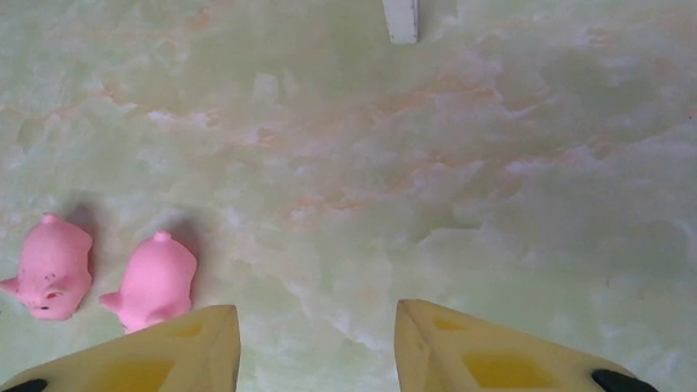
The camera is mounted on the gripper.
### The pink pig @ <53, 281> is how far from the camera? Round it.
0.22 meters

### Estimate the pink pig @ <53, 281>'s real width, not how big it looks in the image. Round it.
0.04 meters

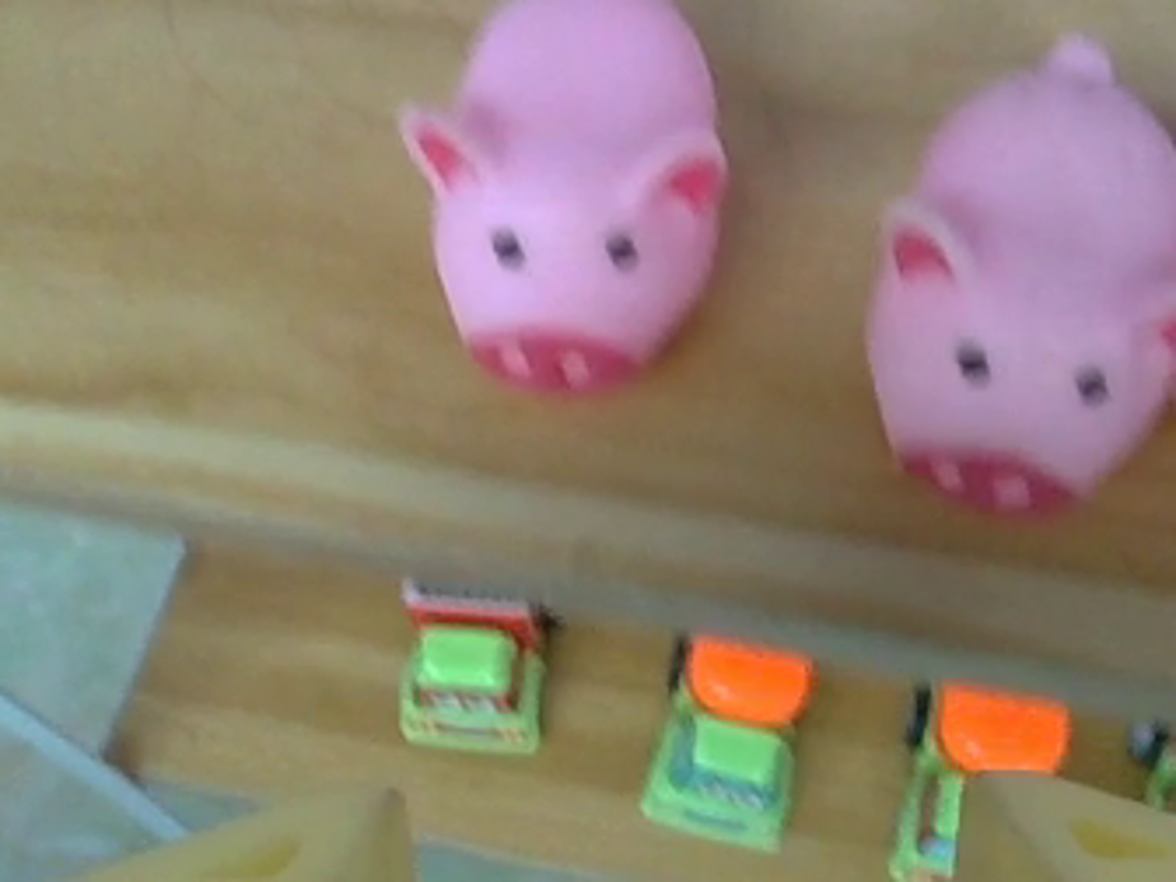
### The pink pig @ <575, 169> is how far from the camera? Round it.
0.14 meters

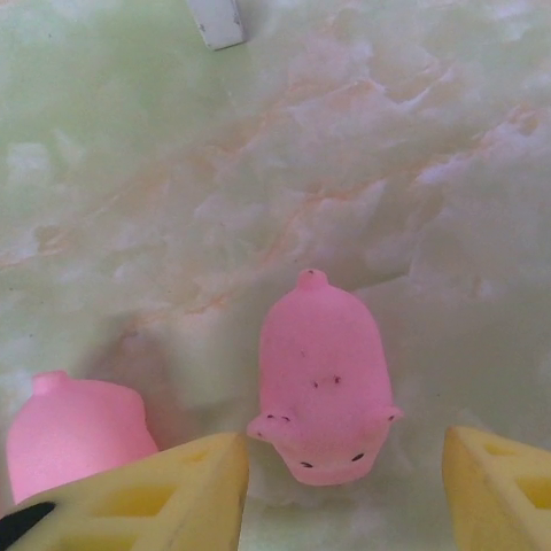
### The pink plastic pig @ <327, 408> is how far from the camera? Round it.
0.10 meters

